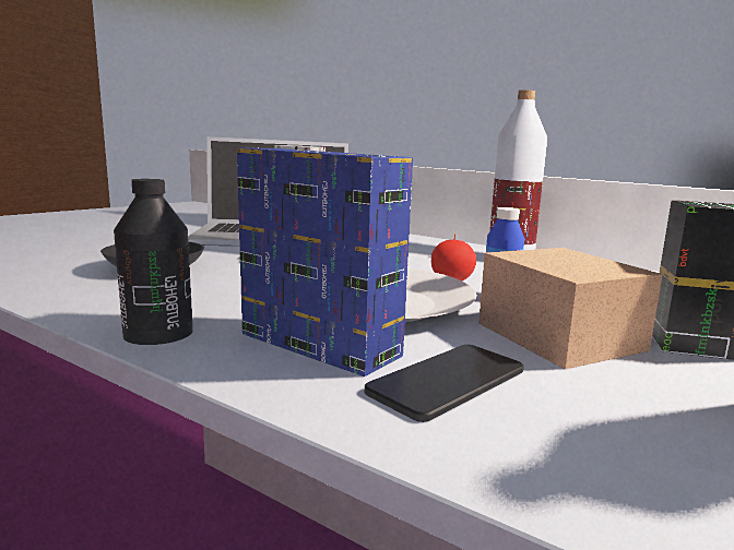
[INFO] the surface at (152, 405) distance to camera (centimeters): 237
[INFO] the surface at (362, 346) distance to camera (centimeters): 49
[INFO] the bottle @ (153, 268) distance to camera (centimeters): 54
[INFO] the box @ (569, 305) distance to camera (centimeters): 50
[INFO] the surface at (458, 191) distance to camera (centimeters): 117
